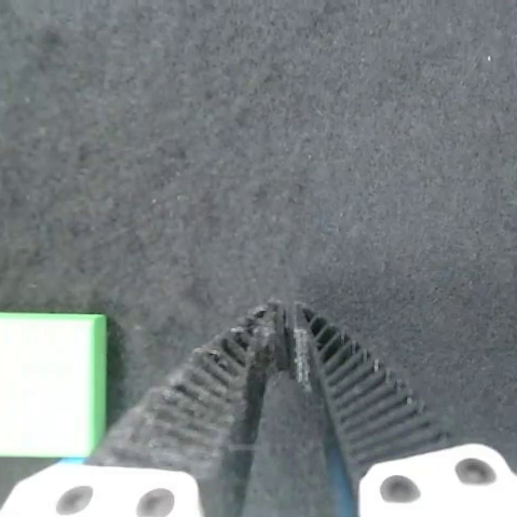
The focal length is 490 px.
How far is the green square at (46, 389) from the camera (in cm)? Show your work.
Real size ≈ 3.5 cm
Opposite edges: (46, 313), (46, 457)
Size in pixels = 457 - 313 = 144 px
Distance from the camera = focal length · real size / size in pixels = 490 · 3.5 / 144 = 11.9 cm
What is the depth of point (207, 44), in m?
0.133
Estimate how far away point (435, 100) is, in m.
0.136
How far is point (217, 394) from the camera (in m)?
0.094
